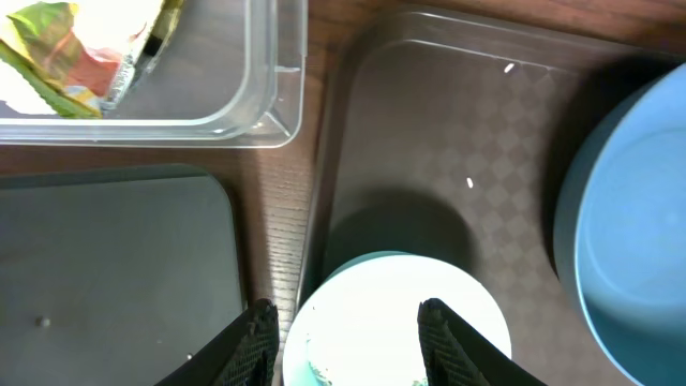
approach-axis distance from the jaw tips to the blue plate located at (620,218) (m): 0.124
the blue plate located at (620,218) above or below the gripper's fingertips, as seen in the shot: above
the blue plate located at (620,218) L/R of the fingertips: right
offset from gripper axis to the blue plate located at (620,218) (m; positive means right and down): 0.179, 0.041
